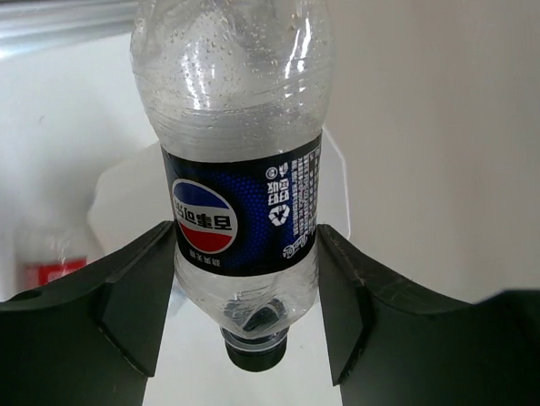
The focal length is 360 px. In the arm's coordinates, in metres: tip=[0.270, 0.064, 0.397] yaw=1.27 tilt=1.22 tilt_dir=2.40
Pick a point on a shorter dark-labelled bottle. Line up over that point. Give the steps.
Shorter dark-labelled bottle: pixel (243, 197)
Going straight down, the gripper lands at: (2, 235)
Error right in the image ≈ -0.036 m (as if seen from straight overhead; perspective puts the point's pixel right of the landing spot)
Error up in the image ≈ 0.009 m
Image right, in the arm's axes = (cos(yaw), sin(yaw)) = (cos(1.27), sin(1.27)) = (0.296, 0.955)
Image up, in the arm's axes = (-sin(yaw), cos(yaw)) = (-0.955, 0.296)
Move = error right × image right + error up × image up = -0.036 × (0.296, 0.955) + 0.009 × (-0.955, 0.296) = (-0.019, -0.032) m
Goal = tip + move = (0.270, 0.064) + (-0.019, -0.032) = (0.251, 0.032) m
Distance to move = √((-0.019)² + (-0.032)²) = 0.037 m
Lined up before moving (within 0.02 m)? 0.037 ≥ 0.02, so no
